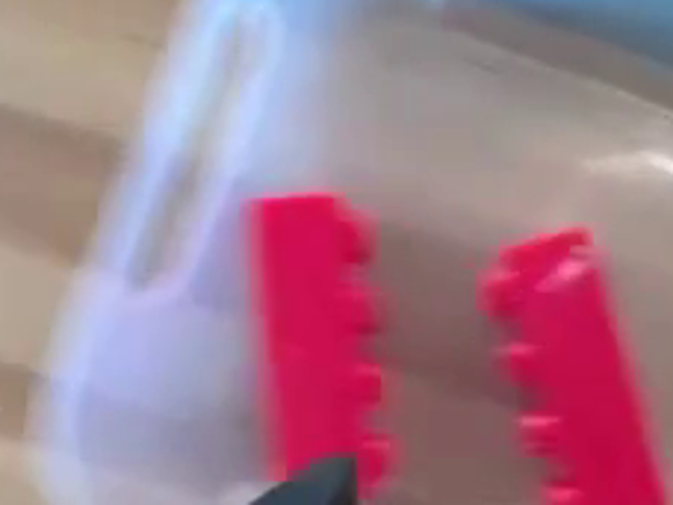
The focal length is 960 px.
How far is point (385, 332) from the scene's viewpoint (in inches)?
9.24

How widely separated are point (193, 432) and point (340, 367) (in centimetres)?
5.2

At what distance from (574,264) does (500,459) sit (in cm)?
5.8

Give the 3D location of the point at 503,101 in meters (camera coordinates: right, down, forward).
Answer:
(0.043, -0.038, 0.242)

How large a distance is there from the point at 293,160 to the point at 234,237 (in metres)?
0.02

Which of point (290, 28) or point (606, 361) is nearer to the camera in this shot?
point (606, 361)

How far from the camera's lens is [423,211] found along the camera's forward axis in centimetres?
23.9

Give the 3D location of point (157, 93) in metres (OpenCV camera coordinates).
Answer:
(-0.042, -0.038, 0.248)

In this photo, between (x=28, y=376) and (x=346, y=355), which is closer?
(x=346, y=355)

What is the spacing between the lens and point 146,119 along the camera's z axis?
0.811 feet

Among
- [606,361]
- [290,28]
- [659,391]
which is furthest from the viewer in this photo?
[290,28]

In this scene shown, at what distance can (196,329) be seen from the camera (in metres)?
0.24

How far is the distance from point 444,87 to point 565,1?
36 mm

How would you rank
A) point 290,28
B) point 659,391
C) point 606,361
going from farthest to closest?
1. point 290,28
2. point 659,391
3. point 606,361

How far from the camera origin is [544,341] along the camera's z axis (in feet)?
0.64

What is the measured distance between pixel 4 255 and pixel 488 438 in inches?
4.87

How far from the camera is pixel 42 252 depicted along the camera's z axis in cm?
24.3

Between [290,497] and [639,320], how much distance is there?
16.1 centimetres

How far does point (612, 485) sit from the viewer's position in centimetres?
18.8

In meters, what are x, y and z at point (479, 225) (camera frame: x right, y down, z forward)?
(0.036, -0.007, 0.238)

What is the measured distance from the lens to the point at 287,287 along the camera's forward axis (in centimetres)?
20.2

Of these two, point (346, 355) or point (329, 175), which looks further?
point (329, 175)

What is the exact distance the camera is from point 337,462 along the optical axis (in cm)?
10.2
